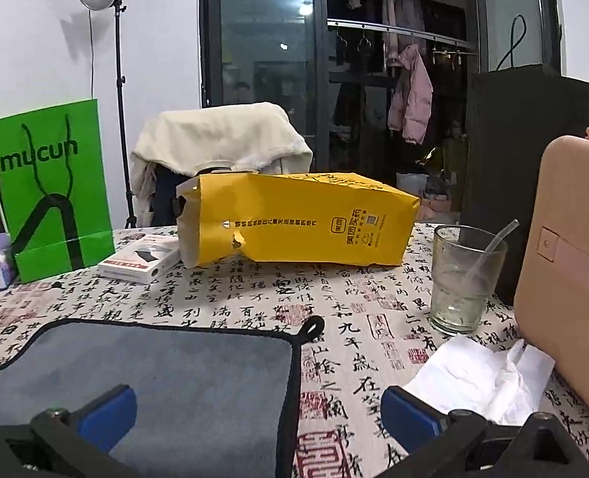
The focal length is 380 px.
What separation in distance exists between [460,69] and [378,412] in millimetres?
3311

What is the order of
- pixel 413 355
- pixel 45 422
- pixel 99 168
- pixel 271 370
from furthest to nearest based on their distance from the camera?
pixel 99 168 → pixel 413 355 → pixel 271 370 → pixel 45 422

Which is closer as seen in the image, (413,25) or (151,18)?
(151,18)

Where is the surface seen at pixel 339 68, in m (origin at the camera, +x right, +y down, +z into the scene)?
(0.389, -1.422, 2.879)

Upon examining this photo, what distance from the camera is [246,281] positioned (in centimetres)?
50.1

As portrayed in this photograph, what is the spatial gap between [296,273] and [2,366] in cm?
39.2

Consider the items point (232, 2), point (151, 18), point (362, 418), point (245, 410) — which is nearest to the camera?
point (245, 410)

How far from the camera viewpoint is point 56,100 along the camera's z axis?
134.4cm

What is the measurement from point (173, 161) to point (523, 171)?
1.169 m

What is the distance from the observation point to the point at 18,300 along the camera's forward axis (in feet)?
1.422

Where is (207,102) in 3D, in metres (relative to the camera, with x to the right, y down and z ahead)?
(-0.448, -0.751, 1.903)

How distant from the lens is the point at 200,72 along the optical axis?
1801 mm

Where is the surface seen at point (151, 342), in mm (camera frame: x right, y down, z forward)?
(-141, 99, 340)

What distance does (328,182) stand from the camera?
0.468m

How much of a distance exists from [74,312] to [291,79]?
1898 millimetres

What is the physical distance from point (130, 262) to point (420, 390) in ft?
1.362

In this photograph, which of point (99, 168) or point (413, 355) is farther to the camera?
point (99, 168)

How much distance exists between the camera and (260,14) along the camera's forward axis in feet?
6.052

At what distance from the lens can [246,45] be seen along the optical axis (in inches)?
74.86

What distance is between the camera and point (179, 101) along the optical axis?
177.5cm

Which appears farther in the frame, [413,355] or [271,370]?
[413,355]

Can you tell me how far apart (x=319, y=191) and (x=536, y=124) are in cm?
29.0

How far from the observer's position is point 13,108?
1.033 metres
